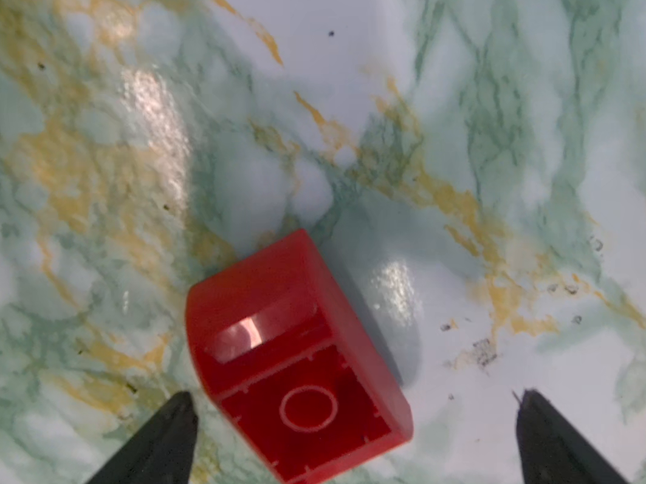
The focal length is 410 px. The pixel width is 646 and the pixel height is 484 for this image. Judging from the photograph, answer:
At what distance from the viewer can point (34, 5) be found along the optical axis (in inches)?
3.14

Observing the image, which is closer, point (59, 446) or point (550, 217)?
point (550, 217)

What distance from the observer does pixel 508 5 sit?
8.0 centimetres

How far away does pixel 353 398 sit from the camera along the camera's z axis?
0.10 metres

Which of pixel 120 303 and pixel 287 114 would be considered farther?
pixel 120 303

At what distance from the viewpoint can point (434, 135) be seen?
0.09 m

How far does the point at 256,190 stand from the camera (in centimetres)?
9.9

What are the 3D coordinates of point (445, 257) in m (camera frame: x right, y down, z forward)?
(0.033, 0.003, 0.109)

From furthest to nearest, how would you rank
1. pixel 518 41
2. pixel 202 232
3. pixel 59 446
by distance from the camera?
pixel 59 446 → pixel 202 232 → pixel 518 41

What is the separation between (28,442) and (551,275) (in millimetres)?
156

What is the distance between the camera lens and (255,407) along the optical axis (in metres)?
0.10

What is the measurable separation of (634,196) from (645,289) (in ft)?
0.10

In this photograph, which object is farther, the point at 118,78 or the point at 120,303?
the point at 120,303

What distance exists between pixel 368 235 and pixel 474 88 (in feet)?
0.14

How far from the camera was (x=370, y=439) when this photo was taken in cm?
10.4

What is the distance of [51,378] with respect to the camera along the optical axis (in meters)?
0.12

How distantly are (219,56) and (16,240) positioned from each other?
0.07 metres

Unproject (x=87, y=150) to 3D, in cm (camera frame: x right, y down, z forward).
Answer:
(-5.2, -2.0, 9.3)

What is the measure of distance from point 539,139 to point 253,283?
0.247 ft

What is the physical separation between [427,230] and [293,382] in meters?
0.05

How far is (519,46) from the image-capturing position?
84mm

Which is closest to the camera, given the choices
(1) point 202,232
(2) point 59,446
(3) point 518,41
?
(3) point 518,41

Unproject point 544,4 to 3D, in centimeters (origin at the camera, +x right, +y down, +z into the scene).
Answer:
(4.9, -4.8, 8.0)
